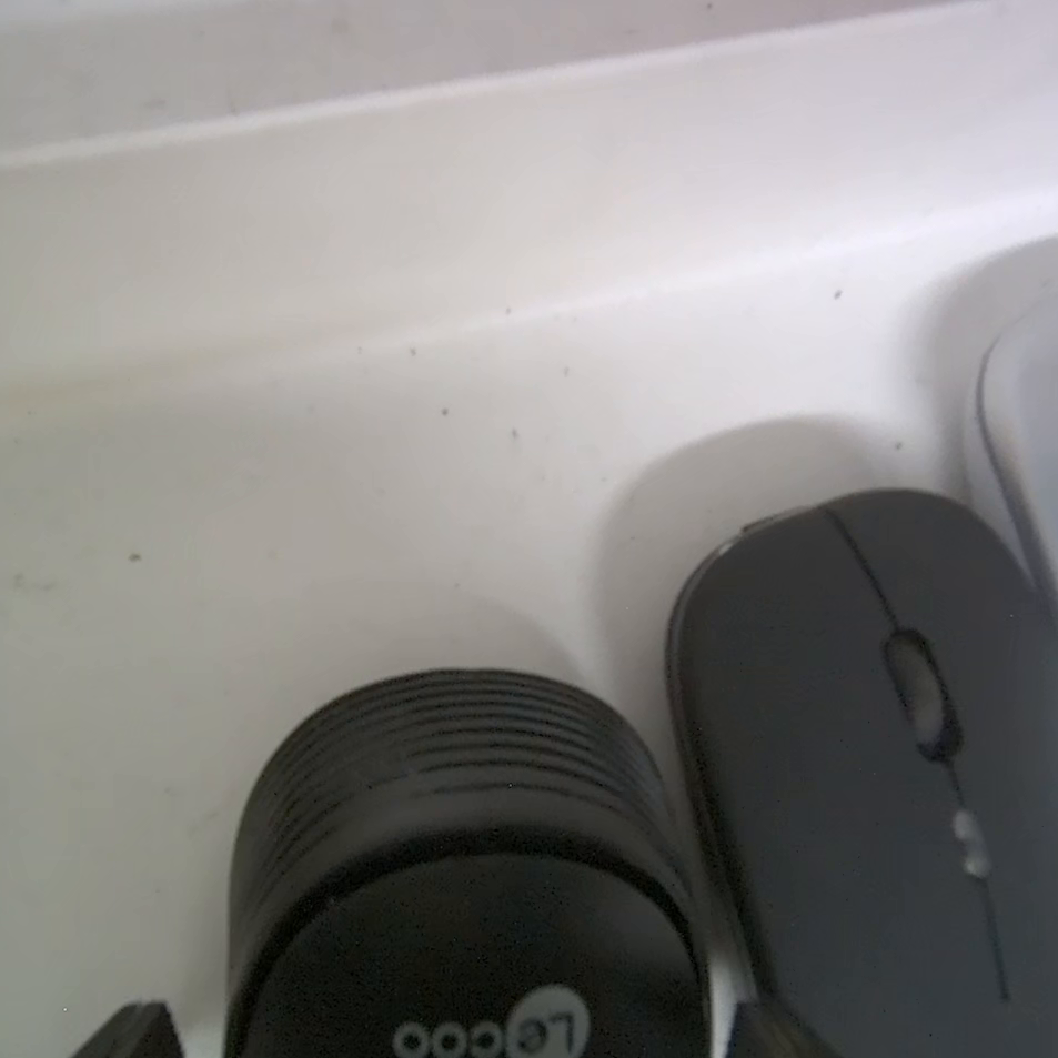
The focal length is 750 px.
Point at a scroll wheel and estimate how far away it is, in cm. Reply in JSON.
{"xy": [926, 702], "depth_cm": 9.8}
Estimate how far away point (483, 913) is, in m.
0.081
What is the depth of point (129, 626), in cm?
10.0
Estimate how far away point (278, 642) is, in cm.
10.3
